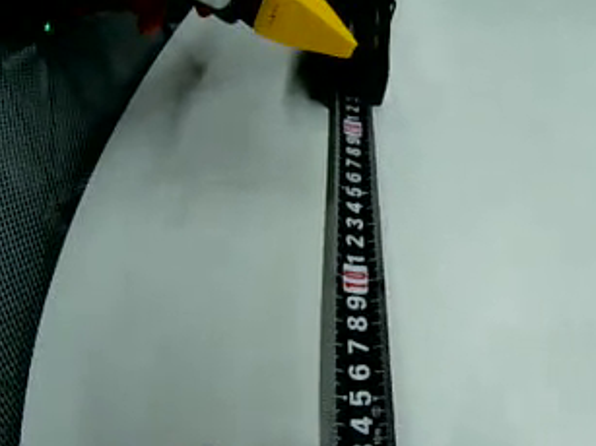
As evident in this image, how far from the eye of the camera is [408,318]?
0.514ft

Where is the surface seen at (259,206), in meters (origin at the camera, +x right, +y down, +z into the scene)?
(-0.019, -0.008, 0.203)

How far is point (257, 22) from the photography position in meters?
0.170

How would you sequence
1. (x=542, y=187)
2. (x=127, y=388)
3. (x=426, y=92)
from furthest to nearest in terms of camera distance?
(x=426, y=92) > (x=542, y=187) > (x=127, y=388)

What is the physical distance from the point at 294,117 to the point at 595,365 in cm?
20.4

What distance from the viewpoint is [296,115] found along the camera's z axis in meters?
0.239

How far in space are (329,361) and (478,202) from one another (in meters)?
0.106

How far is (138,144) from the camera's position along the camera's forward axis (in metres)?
0.251

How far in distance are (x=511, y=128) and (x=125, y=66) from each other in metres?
0.333

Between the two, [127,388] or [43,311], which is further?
[43,311]

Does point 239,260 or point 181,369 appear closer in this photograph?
point 181,369

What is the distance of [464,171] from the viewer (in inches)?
7.77

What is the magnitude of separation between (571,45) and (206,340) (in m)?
0.344

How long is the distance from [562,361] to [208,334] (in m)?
0.147

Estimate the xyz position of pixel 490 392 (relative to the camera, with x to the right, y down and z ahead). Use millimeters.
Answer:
(70, 64, 133)

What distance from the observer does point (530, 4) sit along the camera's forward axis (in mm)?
320

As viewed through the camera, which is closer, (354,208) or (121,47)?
(354,208)

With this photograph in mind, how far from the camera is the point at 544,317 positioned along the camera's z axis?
14.5 centimetres

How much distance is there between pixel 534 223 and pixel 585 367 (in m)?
0.074

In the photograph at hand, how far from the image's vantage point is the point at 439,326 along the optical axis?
0.152 metres

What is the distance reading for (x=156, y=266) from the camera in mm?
192

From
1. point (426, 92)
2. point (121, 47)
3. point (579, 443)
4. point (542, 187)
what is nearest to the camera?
point (579, 443)

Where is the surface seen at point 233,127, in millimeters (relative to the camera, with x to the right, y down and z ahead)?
(-40, -58, 243)
